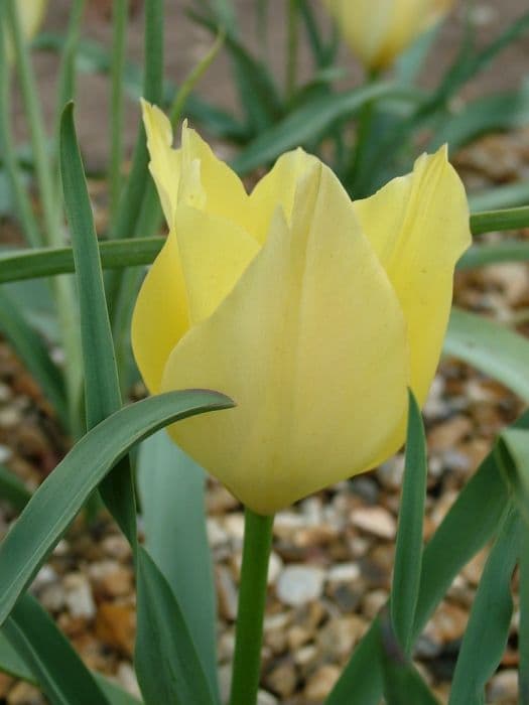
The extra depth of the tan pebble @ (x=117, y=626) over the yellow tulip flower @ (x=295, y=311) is 0.176 m.
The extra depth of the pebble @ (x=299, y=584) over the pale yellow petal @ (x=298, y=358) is 0.197 m.
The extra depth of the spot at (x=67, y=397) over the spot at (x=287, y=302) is 0.220 m.
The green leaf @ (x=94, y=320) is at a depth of 0.238 m.
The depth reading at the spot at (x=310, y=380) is 0.230 m.
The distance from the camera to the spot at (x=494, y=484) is 0.253 m.
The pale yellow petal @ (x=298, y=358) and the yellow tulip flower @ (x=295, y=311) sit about 0.007 m from each other.
